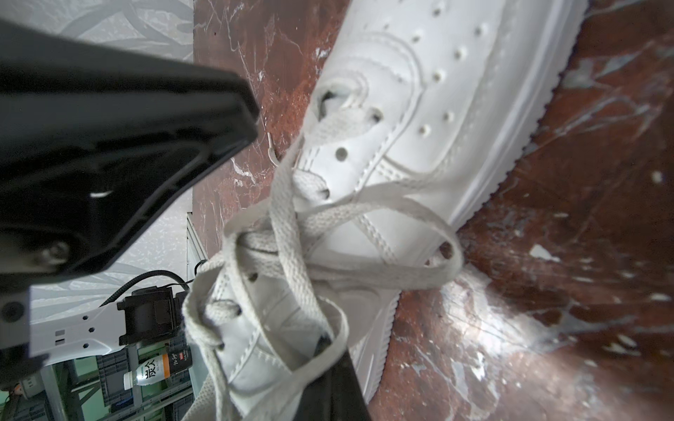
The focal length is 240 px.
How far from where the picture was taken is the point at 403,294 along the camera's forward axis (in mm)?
143

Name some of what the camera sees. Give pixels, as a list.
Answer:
- laces (291, 226)

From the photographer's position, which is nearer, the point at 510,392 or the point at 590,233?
the point at 590,233

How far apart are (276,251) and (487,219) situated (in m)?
0.09

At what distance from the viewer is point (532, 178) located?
9.3 centimetres

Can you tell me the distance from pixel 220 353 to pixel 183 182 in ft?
0.19

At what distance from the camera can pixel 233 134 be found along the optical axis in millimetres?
63

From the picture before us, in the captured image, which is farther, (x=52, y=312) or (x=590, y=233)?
(x=52, y=312)

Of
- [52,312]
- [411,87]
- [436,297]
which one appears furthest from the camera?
[52,312]

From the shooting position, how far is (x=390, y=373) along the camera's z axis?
6.04 inches

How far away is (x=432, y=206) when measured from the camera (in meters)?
0.08

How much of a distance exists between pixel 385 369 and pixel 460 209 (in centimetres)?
12.0

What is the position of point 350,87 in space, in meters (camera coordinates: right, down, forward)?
(0.006, -0.034, 0.069)

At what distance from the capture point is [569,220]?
8.6cm

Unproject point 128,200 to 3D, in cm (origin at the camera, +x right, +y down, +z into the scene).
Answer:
(-6.1, -0.3, 7.3)

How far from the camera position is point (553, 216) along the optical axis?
89mm

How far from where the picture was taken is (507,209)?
10.0 cm

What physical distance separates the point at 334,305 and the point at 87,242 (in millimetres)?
80
